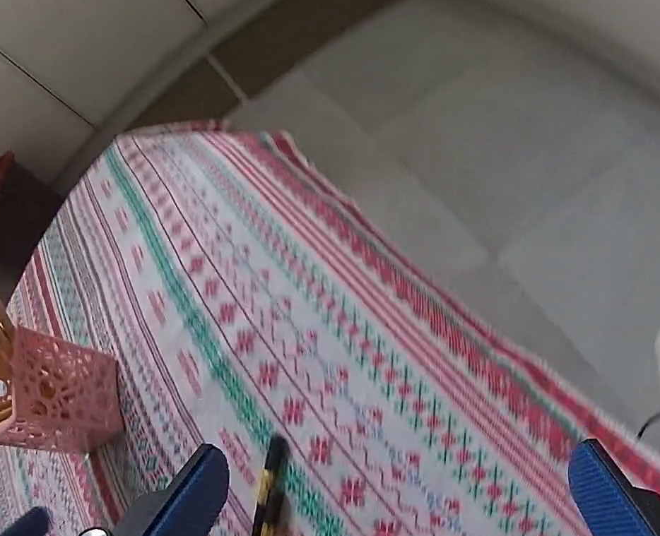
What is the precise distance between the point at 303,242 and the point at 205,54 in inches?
42.06

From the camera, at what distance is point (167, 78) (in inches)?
42.96

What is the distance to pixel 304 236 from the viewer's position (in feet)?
0.939

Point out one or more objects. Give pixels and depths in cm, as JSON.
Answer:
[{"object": "pink lattice holder", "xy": [61, 392], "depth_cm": 26.6}]

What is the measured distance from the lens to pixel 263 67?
921 millimetres

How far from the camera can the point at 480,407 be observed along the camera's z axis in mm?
191

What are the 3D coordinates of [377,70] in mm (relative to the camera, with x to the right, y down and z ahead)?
(74, -363, 738)

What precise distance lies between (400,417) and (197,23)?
116.9 centimetres

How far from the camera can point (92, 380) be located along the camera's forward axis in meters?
0.301

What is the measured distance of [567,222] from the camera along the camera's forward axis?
0.468 metres

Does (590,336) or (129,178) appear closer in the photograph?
(590,336)

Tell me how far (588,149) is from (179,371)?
1.787 ft

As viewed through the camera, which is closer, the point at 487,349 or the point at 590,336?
the point at 487,349

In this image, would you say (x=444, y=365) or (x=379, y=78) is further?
(x=379, y=78)

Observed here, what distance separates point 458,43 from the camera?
68.7cm

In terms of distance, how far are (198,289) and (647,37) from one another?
58.3 centimetres

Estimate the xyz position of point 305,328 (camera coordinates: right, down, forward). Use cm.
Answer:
(-1.5, 3.5, 25.6)

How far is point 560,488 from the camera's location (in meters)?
0.156
